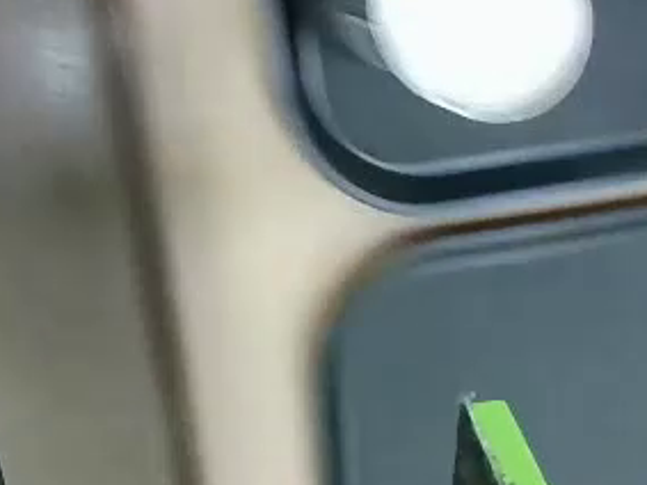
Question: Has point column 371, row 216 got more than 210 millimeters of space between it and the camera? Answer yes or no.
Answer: yes

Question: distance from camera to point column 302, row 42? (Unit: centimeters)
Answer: That's 30.8 centimeters.

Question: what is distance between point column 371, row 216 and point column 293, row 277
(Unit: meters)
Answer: Straight line: 0.041 meters.

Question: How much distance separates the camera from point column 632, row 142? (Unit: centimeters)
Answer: Around 34.3 centimeters.

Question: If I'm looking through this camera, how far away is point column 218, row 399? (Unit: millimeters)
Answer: Roughly 353 millimeters from the viewpoint.

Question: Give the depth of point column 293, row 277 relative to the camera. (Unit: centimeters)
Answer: Somewhere near 34.0 centimeters.

